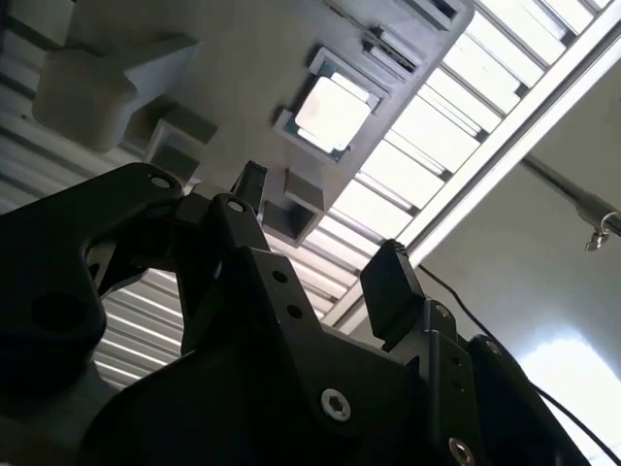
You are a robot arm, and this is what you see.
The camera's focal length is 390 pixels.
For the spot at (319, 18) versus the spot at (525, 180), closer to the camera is the spot at (319, 18).
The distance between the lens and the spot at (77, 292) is 6.3 centimeters.
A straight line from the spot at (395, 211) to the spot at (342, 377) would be 27.3 centimeters long.
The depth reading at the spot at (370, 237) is 34.4 centimeters.
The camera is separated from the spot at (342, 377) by 6.8 centimeters.
